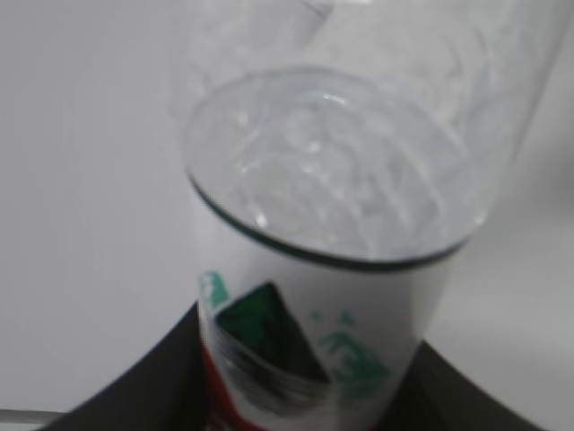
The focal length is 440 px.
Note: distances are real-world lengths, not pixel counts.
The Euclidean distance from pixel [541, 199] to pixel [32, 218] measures 29.7 cm.
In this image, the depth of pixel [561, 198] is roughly 21.7 cm.
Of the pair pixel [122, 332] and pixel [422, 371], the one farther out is pixel [122, 332].
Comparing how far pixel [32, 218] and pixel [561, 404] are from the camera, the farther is pixel [32, 218].
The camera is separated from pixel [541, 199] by 22.4 cm.
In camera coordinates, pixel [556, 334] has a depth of 19.8 cm.
